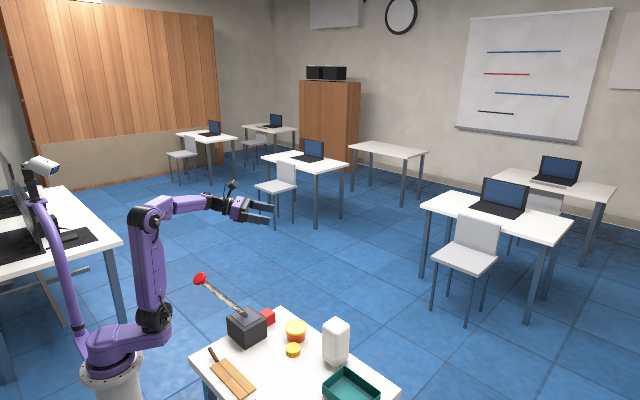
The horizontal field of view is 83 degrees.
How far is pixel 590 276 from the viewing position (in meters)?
3.384

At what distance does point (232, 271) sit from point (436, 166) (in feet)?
13.437

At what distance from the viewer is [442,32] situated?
218.23 inches

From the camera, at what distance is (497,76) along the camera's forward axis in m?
5.075

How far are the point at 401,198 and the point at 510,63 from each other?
2.342 metres

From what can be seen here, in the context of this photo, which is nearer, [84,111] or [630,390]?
[630,390]

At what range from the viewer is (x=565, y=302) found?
118.22 inches

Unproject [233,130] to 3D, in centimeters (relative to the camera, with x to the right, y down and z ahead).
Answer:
(-190.3, -152.9, 802.2)

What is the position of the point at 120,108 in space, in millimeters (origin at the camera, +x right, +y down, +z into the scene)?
(-3056, -1402, 5585)

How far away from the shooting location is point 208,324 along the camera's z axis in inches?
106.18

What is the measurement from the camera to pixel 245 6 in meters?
7.490

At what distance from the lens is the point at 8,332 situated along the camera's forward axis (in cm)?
259.2

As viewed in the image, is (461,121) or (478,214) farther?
(461,121)

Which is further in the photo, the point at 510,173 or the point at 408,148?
the point at 408,148

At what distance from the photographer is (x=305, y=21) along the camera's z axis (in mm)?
7433

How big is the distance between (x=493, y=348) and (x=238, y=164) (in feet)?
18.323

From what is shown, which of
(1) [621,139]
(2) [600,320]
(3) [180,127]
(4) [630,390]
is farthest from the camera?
(3) [180,127]

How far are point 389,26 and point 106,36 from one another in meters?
4.340

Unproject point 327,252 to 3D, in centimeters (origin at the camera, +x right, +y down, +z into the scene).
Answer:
(7.7, 54.2, 376.0)

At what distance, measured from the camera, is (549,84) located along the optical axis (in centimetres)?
466.7

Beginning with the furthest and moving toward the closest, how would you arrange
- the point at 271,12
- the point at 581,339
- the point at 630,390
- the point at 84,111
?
the point at 271,12 > the point at 84,111 > the point at 581,339 > the point at 630,390

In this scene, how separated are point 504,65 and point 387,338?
13.872 ft

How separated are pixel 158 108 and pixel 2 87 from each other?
6.663ft
